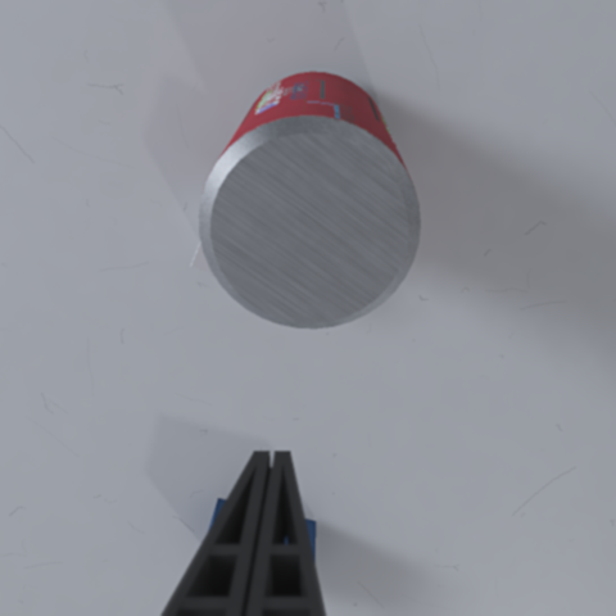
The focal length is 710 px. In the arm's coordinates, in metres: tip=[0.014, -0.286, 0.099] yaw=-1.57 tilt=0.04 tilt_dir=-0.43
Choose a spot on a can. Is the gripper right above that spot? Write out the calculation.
Can: at (311, 205)
Going straight down, the gripper lands at: (299, 240)
Gap right in the picture ≈ 0.003 m
Gap up in the picture ≈ 0.011 m
Picture right, in the arm's axes = (cos(yaw), sin(yaw)) = (cos(-1.57), sin(-1.57)) = (0.001, -1.000)
Picture up, in the arm's axes = (-sin(yaw), cos(yaw)) = (1.000, 0.001)
Move = gap right · picture right + gap up · picture up = 0.003 · (0.001, -1.000) + 0.011 · (1.000, 0.001) = (0.011, -0.003) m
Target = tip + move = (0.014, -0.286) + (0.011, -0.003) = (0.025, -0.289) m
Length of the move = √(0.011² + (-0.003)²) = 0.011 m
Lined up (within 0.02 m)? 0.011 < 0.02, so yes
